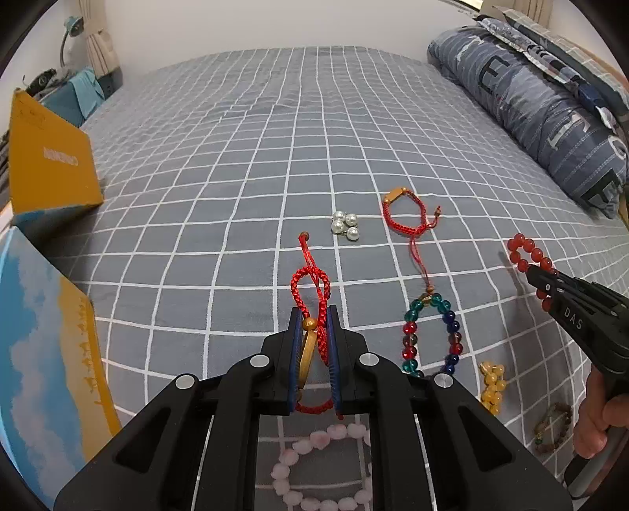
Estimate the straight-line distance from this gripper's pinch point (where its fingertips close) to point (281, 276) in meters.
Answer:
0.07

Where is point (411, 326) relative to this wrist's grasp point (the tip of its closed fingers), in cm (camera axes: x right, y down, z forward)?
(7.1, 1.5, 2.9)

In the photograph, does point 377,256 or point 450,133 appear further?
point 450,133

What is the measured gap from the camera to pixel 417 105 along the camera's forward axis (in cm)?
48.4

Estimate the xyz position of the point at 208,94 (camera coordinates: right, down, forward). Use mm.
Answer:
(-286, -448, 505)

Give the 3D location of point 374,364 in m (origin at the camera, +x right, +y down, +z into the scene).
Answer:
(0.020, 0.035, 0.073)

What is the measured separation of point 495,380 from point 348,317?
5.25 inches

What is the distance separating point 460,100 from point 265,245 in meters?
0.83

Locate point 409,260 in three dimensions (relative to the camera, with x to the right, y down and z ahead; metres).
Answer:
(0.084, 0.002, 0.200)

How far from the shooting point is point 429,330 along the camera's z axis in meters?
0.16

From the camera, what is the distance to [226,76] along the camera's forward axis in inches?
22.43

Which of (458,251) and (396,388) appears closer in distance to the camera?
(396,388)

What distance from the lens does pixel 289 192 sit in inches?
9.85

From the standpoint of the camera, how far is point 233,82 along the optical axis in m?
0.55

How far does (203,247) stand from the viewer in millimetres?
203

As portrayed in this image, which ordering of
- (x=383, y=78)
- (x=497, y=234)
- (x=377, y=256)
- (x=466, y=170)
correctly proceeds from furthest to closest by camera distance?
1. (x=383, y=78)
2. (x=466, y=170)
3. (x=497, y=234)
4. (x=377, y=256)

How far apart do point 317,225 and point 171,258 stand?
0.14 metres

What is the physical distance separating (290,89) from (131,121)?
0.45 m

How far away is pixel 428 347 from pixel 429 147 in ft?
1.09

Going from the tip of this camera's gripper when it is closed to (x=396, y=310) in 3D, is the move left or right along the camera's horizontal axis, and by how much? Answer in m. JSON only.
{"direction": "right", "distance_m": 0.063}

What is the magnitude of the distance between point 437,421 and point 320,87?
26.62 inches

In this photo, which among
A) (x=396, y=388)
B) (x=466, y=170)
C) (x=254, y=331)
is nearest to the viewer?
(x=396, y=388)

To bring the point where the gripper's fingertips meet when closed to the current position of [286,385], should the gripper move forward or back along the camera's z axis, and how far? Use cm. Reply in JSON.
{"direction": "back", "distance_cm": 6.3}

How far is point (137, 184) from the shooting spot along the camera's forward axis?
0.27 meters

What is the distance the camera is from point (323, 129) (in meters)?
0.36

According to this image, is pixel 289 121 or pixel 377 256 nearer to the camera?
pixel 377 256

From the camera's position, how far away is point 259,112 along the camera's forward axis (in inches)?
16.00
